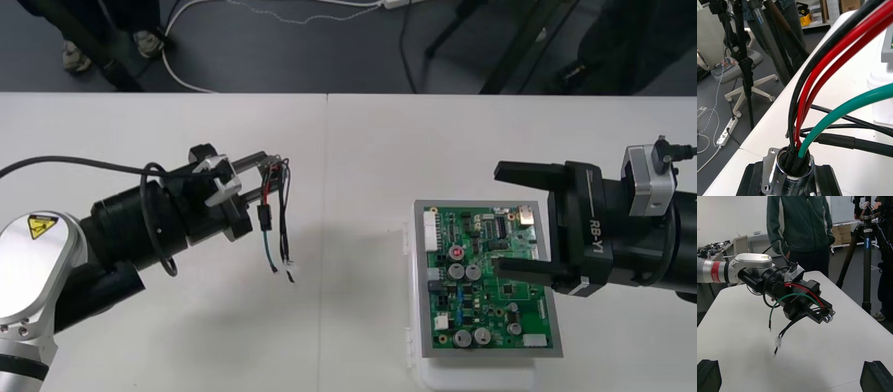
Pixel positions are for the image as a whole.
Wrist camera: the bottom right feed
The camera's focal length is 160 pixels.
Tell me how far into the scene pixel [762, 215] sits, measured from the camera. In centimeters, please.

423.5 centimeters

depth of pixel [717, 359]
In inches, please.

20.6 inches

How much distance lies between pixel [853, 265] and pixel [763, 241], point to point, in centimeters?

254.7 centimeters

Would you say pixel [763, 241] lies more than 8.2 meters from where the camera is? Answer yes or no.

no

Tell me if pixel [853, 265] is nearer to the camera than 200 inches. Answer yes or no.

yes

